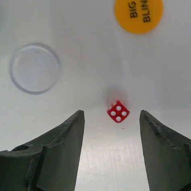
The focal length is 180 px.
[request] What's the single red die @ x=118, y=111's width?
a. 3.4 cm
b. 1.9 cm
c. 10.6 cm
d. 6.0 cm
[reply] b
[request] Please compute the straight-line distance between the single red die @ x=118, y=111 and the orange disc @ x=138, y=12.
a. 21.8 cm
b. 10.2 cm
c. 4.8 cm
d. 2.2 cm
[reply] b
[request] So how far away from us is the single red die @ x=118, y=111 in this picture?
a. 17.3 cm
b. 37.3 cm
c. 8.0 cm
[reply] a
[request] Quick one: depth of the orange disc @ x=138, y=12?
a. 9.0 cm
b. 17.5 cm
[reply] b
